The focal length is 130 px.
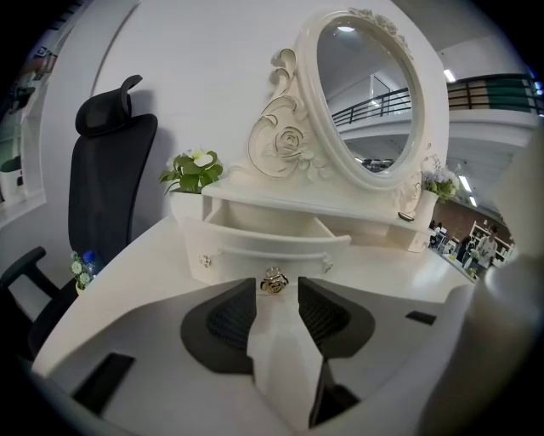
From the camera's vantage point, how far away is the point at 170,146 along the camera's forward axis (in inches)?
11.35

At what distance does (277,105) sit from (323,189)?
218mm

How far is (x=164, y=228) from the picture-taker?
19.5cm

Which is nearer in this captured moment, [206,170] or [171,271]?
[171,271]

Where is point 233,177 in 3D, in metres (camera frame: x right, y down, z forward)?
(-0.091, -0.088, 0.270)

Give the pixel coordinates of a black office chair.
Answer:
(111, 187)

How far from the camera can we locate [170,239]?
17.6 centimetres

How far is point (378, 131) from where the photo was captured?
2.262m

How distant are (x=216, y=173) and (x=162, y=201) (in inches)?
11.17

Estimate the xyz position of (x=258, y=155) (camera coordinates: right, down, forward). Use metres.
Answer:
(-0.032, -0.129, 0.252)

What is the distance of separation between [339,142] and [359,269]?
27.1 centimetres

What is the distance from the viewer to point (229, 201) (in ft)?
0.569

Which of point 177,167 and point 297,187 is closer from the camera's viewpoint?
point 177,167

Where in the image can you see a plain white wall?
(195, 76)

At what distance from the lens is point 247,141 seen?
0.786ft

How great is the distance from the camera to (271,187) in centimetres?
28.3

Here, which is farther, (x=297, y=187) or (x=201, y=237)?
(x=297, y=187)

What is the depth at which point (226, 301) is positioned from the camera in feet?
0.209

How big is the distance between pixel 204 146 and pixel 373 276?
489 millimetres
